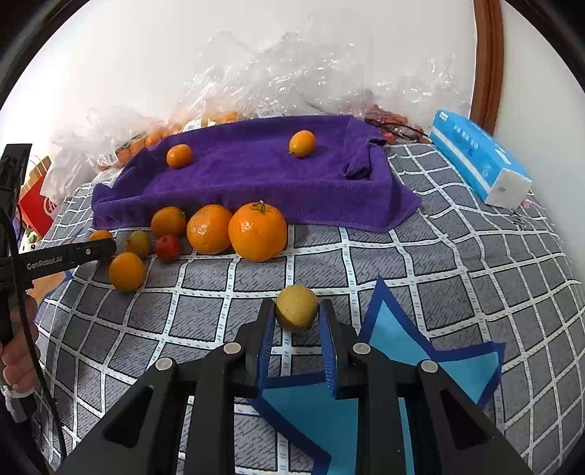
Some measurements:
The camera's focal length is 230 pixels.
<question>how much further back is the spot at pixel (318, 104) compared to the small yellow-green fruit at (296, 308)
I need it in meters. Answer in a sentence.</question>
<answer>The range offset of the spot at pixel (318, 104) beyond the small yellow-green fruit at (296, 308) is 0.203 meters.</answer>
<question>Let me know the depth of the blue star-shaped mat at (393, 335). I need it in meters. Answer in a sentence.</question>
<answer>The blue star-shaped mat at (393, 335) appears at a camera distance of 0.120 meters.</answer>
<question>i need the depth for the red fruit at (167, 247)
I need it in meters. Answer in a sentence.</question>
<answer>The red fruit at (167, 247) is at a depth of 0.167 meters.</answer>
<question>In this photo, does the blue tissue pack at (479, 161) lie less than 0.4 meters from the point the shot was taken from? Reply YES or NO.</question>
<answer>YES</answer>
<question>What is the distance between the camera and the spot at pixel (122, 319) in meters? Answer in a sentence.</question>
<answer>The z-distance from the camera to the spot at pixel (122, 319) is 0.133 meters.</answer>
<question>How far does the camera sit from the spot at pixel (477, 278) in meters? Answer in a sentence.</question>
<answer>The distance between the camera and the spot at pixel (477, 278) comes out to 0.130 meters.</answer>
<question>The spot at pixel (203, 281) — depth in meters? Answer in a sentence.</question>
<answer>The distance from the camera to the spot at pixel (203, 281) is 0.158 meters.</answer>
